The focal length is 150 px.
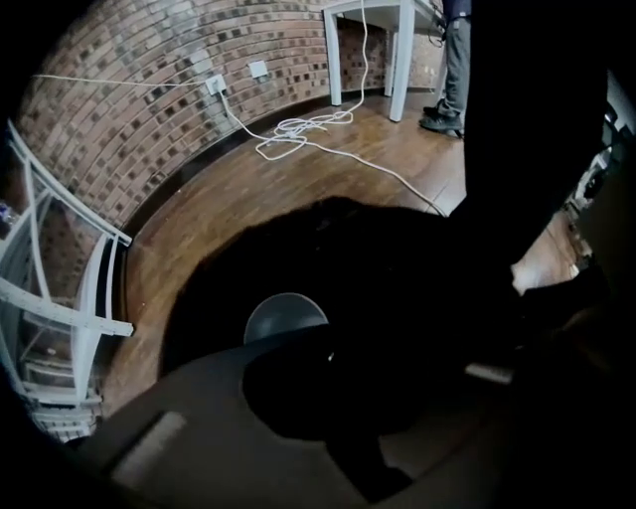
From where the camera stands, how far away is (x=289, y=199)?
43.4cm

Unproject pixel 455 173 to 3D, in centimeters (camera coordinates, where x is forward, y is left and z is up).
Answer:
(42.3, -49.9, 31.4)

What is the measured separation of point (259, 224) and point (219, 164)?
0.55m

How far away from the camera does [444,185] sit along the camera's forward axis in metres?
0.40

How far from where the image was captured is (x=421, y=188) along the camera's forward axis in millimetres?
402

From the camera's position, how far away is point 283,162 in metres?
0.53

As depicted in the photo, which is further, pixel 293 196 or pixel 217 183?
pixel 217 183

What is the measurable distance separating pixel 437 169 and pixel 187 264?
36.19 inches

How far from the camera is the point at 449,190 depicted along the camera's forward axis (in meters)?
0.39

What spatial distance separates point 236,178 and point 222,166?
197mm

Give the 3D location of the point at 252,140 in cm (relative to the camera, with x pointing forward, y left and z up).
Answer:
(65.5, 39.2, 62.6)

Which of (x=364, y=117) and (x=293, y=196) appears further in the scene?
(x=364, y=117)

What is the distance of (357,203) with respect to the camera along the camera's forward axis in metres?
0.40

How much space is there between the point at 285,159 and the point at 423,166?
0.53 metres

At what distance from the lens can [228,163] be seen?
58.9 centimetres

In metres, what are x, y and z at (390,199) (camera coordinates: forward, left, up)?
(0.397, -0.187, 0.161)

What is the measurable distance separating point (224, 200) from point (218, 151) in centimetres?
42.8

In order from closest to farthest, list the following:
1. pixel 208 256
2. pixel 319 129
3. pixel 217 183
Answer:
pixel 208 256 < pixel 217 183 < pixel 319 129

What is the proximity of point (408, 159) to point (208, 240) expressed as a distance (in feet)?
2.50

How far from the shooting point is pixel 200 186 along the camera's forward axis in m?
0.54

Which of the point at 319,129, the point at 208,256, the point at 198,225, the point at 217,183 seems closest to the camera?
the point at 208,256

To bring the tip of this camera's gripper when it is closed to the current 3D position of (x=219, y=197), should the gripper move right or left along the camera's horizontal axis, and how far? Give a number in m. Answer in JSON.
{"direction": "left", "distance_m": 0.412}

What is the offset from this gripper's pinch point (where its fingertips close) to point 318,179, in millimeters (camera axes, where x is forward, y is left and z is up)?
(352, 29, 303)

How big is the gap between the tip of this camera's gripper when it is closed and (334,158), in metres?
0.57

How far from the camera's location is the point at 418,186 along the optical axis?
1.336 feet
